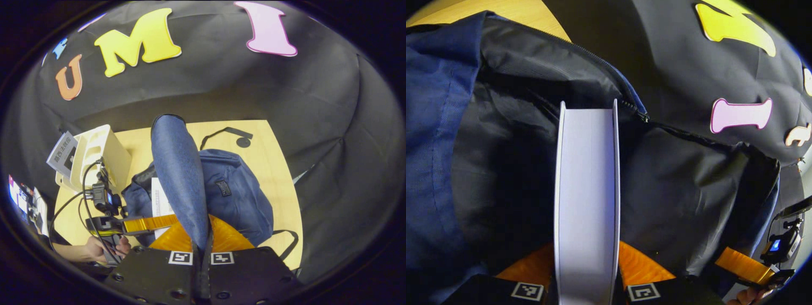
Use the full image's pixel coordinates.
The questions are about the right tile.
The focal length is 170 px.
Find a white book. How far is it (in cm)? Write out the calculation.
Pixel: (586, 211)
Endpoints: (554, 212), (619, 212)
Span in pixels = 619 − 554 = 65 px
Real span ≈ 3.9 cm
Depth = focal length × real span / span in pixels = 170 × 3.9 / 65 = 10.2 cm
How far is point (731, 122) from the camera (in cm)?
42.9
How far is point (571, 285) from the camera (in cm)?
8.7
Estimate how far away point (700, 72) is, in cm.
30.4
